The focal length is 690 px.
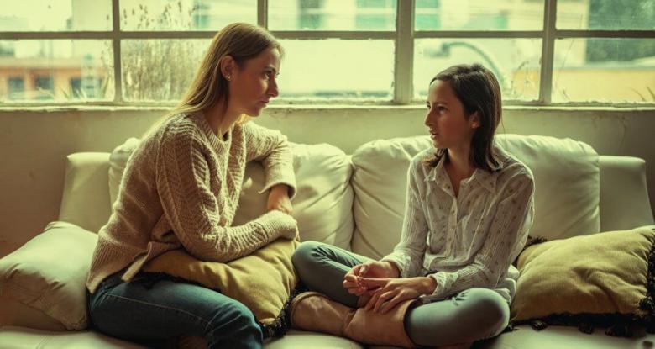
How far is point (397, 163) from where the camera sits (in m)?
2.42

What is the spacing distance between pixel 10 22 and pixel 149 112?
0.71m

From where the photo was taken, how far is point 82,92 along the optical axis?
9.34 feet

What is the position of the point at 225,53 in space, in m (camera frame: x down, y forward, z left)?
(-0.36, 2.05, 0.30)

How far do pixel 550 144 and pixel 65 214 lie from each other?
5.64 feet

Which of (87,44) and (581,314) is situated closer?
(581,314)

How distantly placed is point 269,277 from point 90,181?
87 centimetres

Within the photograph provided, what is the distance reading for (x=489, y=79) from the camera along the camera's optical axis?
79.1 inches

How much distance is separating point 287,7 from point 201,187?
1.11m

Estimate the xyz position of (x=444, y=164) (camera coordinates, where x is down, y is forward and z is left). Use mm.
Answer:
(-31, 2109, -356)

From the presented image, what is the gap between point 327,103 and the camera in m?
2.81

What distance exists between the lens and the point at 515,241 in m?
1.93

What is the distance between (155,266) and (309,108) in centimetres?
103

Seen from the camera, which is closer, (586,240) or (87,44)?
(586,240)

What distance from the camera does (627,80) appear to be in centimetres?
279

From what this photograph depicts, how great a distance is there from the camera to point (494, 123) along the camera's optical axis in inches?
79.5

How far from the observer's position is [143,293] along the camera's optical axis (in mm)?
1866

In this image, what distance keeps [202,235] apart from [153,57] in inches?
45.0

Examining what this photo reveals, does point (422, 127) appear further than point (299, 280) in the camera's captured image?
Yes

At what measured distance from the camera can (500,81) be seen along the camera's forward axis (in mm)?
2795

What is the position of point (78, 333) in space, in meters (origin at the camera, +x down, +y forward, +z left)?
(0.43, 1.90, 0.68)
